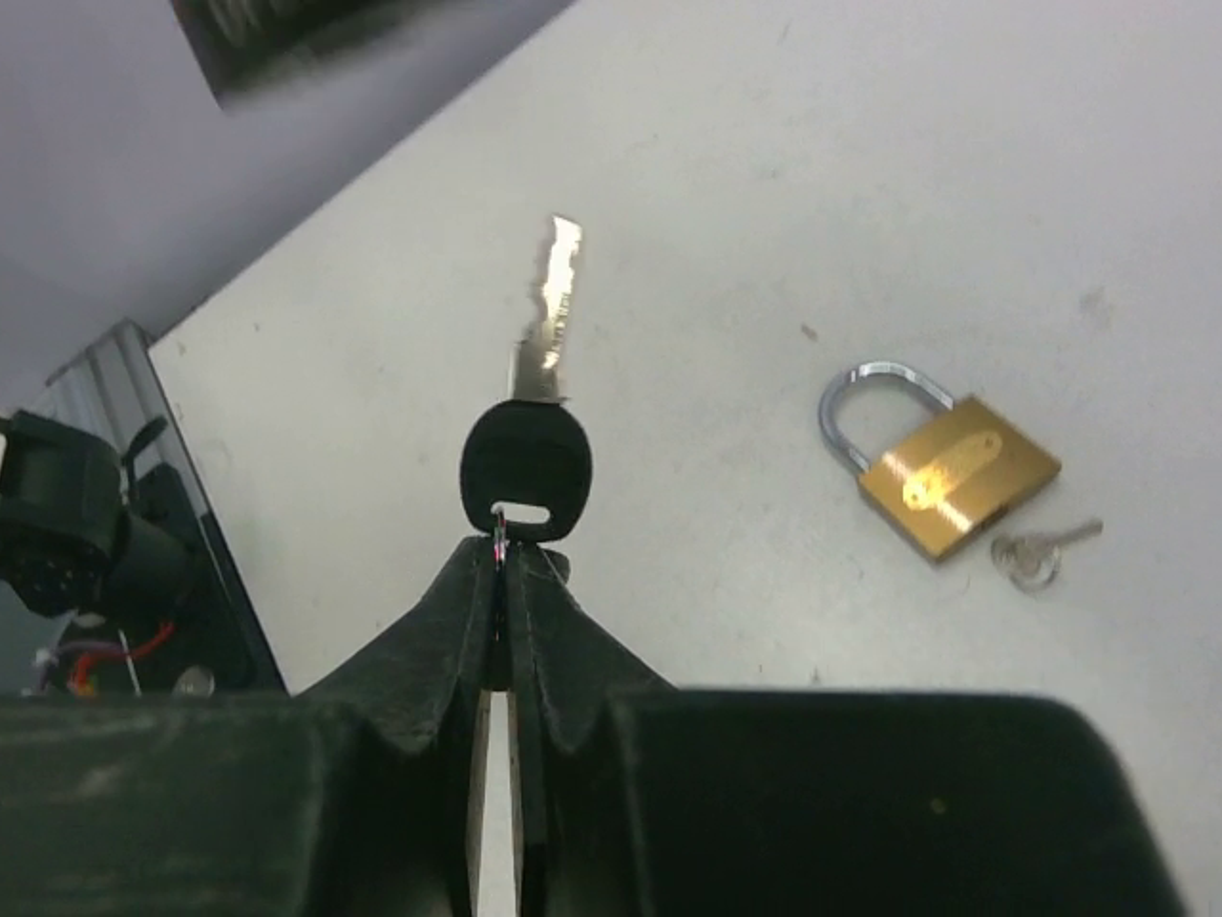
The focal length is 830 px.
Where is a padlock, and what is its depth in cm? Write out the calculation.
Pixel: (951, 478)
Opposite edges: (873, 502), (973, 397)
Size in pixels = sqrt((973 - 873)^2 + (502 - 397)^2) = 145 px
True size: about 6.7 cm
Depth = focal length * true size / size in pixels = 830 * 6.7 / 145 = 38.4 cm
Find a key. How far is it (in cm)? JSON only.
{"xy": [524, 459], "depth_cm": 15.8}
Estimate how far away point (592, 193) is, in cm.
56.4
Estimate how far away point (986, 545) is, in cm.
35.7
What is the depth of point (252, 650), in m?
0.482
